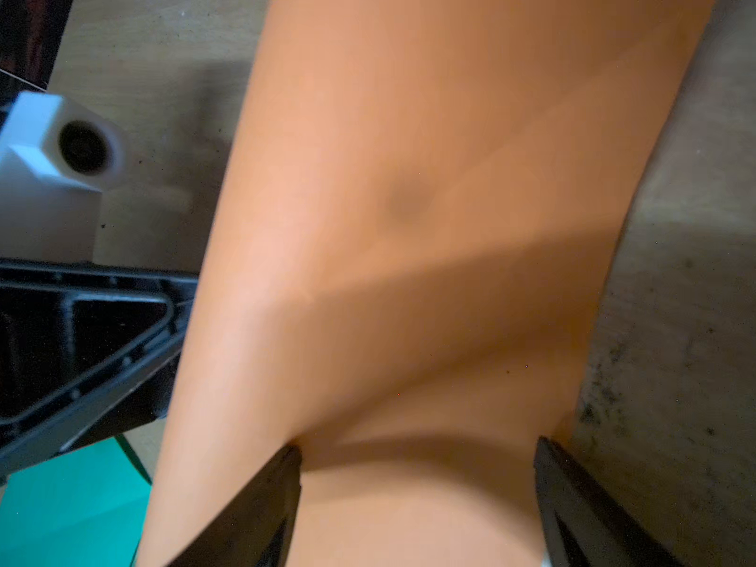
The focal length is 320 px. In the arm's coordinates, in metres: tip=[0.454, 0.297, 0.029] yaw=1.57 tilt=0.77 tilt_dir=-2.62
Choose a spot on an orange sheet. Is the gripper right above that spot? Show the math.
Orange sheet: pixel (450, 131)
Where the gripper would land: (412, 461)
Error right in the image ≈ 0.021 m
Error up in the image ≈ 0.082 m
Image right, in the arm's axes = (cos(yaw), sin(yaw)) = (cos(1.57), sin(1.57)) = (0.001, 1.000)
Image up, in the arm's axes = (-sin(yaw), cos(yaw)) = (-1.000, 0.001)
Move = error right × image right + error up × image up = 0.021 × (0.001, 1.000) + 0.082 × (-1.000, 0.001) = (-0.082, 0.021) m
New position = tip + move = (0.454, 0.297) + (-0.082, 0.021) = (0.372, 0.318) m
Length of the move = √((-0.082)² + 0.021²) = 0.085 m
Lined up (within 0.02 m)? 0.085 ≥ 0.02, so no
